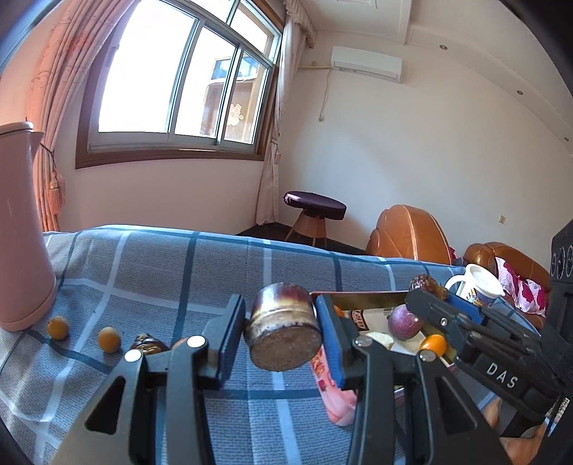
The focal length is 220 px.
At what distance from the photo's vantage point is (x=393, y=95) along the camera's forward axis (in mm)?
1746

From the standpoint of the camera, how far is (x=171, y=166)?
1.15 meters

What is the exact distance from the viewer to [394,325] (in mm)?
243

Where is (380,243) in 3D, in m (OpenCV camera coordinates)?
(0.864, -0.012, 1.750)

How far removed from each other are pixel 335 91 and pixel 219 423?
269.9 centimetres

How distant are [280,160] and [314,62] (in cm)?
132.4

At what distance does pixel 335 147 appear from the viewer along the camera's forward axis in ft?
7.20

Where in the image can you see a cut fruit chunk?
[382, 339]

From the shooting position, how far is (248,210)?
225.4 cm

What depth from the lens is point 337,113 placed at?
2.05m

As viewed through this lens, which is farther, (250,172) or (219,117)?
(250,172)

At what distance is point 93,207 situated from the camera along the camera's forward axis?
738 millimetres

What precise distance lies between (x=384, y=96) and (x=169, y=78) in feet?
6.92

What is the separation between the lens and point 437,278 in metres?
0.36

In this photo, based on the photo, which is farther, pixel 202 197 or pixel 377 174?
pixel 377 174

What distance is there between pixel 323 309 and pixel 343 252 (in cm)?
234.0

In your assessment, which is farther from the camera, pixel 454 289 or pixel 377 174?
pixel 377 174

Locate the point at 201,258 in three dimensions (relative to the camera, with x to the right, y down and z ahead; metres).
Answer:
(-0.102, 0.018, 0.272)
